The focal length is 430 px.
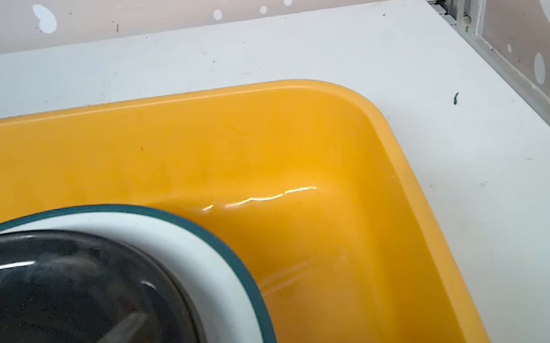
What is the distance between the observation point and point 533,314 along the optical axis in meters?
0.205

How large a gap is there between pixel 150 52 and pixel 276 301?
0.969 feet

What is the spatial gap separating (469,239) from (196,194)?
6.37 inches

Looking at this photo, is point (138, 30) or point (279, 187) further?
point (138, 30)

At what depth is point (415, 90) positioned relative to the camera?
1.134 feet

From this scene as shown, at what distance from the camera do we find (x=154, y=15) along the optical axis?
483 mm

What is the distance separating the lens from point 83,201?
0.277 metres

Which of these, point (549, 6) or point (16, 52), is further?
point (16, 52)

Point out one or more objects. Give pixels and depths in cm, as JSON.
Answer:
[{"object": "bin wall", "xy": [155, 137], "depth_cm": 25.7}]

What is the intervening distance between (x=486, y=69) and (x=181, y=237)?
29.4 cm

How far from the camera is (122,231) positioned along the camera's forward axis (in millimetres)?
207

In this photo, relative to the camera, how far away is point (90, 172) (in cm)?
26.7

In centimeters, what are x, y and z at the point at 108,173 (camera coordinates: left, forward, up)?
(8.8, 26.7, 0.2)

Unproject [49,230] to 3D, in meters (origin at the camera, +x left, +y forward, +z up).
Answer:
(0.086, 0.201, -0.019)

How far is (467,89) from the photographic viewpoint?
0.335 m

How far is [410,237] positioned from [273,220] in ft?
0.342

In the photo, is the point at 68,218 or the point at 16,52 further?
the point at 16,52

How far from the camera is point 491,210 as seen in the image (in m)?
0.251
